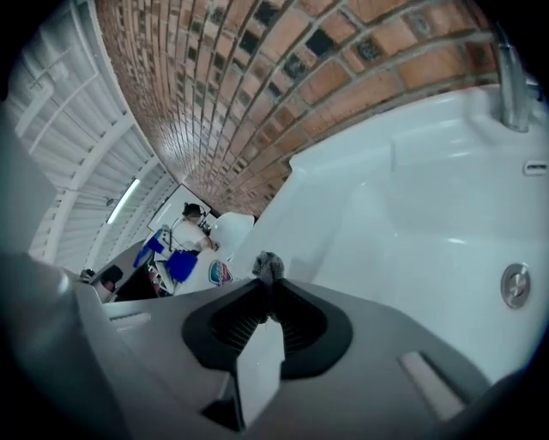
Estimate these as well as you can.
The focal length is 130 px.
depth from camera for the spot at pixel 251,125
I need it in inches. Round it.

14 inches.

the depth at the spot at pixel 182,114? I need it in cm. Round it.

47 centimeters.

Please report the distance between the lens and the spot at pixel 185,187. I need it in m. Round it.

2.31 meters.

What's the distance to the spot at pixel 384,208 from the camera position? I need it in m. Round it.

0.15 meters.

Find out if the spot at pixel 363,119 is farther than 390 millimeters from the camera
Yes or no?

No.

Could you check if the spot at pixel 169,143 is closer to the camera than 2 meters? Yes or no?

Yes.

